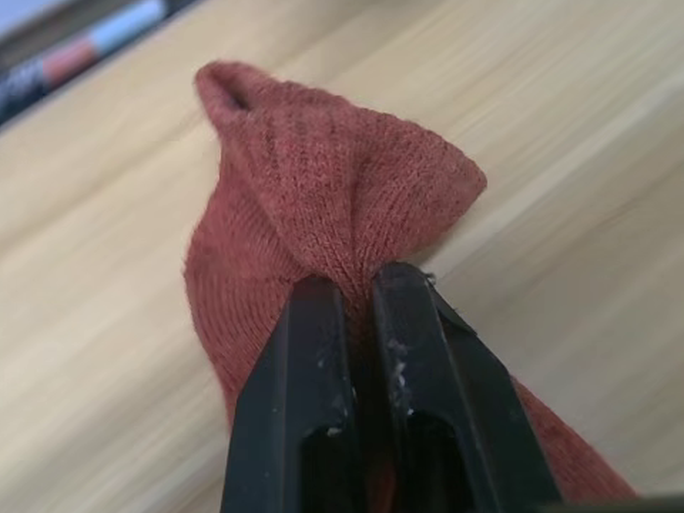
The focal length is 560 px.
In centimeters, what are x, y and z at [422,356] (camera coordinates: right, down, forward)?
(1.0, 1.3, 7.2)

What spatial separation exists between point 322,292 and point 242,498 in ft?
0.128

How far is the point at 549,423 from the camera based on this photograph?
8.9 centimetres

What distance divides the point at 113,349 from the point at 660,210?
0.133 meters

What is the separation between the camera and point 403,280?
9.3cm

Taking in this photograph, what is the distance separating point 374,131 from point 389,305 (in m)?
0.047

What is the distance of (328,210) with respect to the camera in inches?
4.06

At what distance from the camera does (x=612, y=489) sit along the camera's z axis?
3.37 inches

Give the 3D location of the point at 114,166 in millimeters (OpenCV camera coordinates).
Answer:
(-66, -26, 160)

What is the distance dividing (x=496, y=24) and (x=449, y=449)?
0.141 m

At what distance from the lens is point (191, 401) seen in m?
0.125

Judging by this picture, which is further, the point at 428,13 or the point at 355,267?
the point at 428,13

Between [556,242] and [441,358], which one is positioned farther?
[556,242]

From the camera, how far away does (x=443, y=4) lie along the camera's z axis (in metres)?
0.173

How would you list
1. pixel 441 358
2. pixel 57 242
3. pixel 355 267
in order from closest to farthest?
pixel 441 358 → pixel 355 267 → pixel 57 242

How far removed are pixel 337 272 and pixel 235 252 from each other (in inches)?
0.78

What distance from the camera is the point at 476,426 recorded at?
6.4 cm

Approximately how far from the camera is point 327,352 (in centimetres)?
7.4

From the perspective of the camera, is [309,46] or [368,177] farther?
[309,46]

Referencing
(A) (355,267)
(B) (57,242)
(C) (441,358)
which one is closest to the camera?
(C) (441,358)

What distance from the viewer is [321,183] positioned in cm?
10.6

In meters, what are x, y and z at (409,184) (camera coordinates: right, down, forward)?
(0.013, -0.014, 0.112)

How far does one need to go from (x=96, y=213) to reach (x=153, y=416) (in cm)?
6.1
